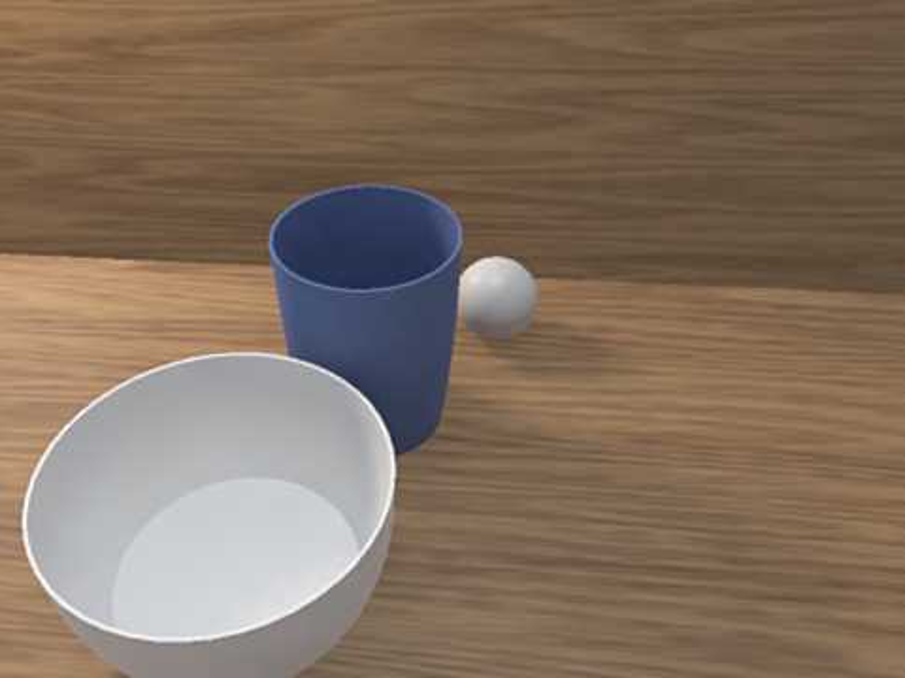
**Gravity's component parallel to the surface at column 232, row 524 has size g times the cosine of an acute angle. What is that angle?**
90°

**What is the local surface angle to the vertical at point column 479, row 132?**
0°

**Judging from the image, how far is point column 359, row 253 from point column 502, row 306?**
0.102 m

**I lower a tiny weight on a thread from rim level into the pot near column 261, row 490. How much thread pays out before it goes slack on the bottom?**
0.080 m

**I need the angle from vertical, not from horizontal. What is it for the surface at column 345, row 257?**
2°

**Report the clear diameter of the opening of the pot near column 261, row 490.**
0.164 m

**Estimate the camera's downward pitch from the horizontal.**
40°

